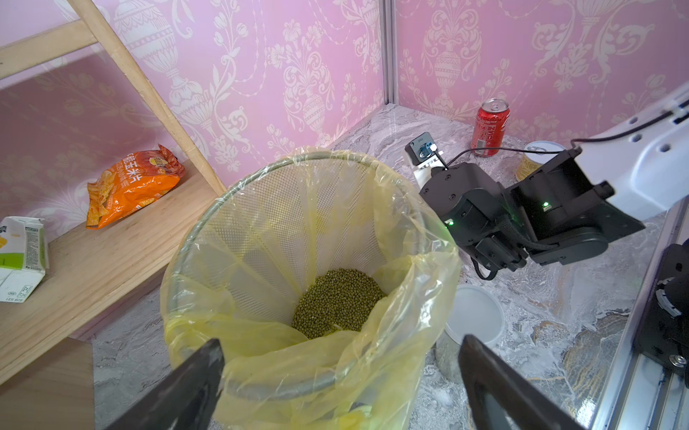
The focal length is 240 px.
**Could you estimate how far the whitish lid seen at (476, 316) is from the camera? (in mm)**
Maybe 232 millimeters.

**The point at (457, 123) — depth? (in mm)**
718 millimeters, roughly.

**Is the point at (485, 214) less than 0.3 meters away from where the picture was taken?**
yes

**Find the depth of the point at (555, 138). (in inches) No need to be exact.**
Depth: 24 inches.

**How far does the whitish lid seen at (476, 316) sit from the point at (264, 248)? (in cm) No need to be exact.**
About 26 centimeters, straight-line.

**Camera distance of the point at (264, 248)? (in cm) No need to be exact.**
Roughly 34 centimeters.

